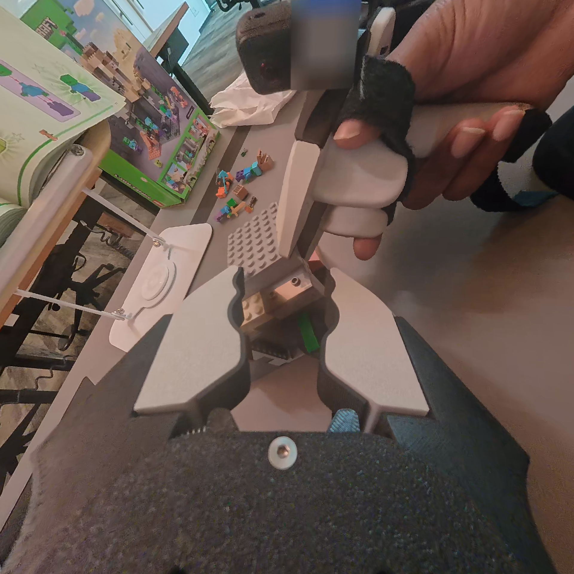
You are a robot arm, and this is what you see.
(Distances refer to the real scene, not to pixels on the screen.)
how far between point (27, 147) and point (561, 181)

44.9 cm

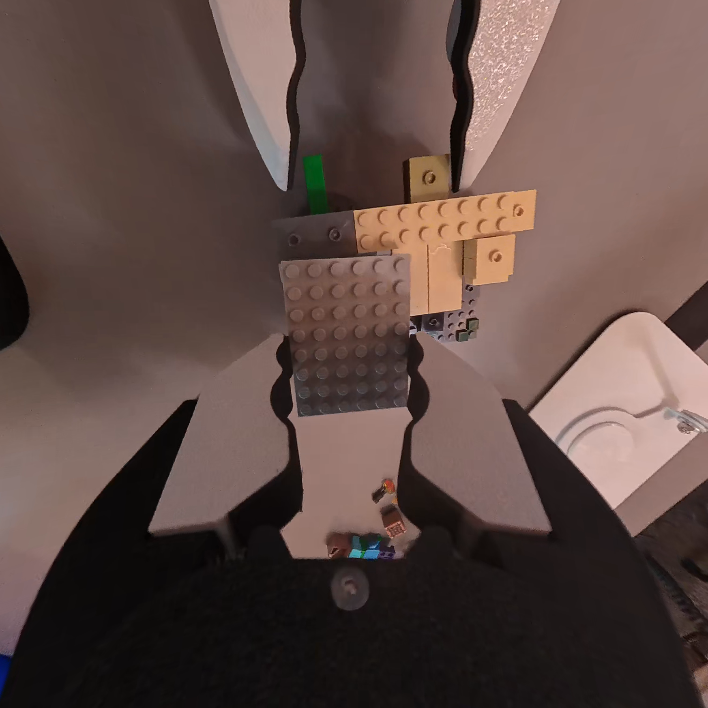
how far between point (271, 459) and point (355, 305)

7.0 cm

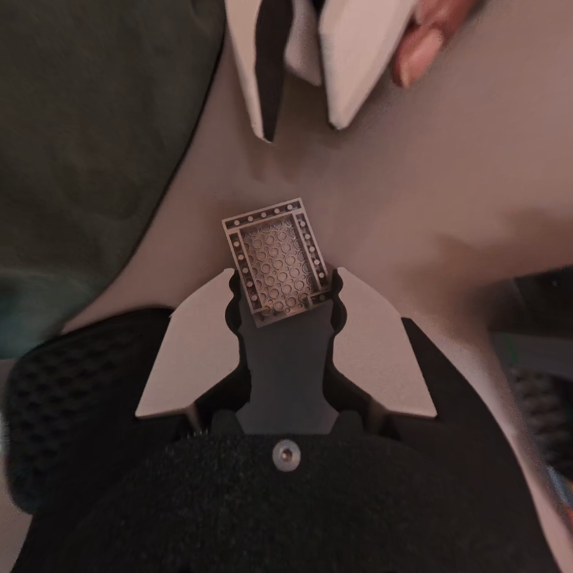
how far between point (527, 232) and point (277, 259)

13.8 cm

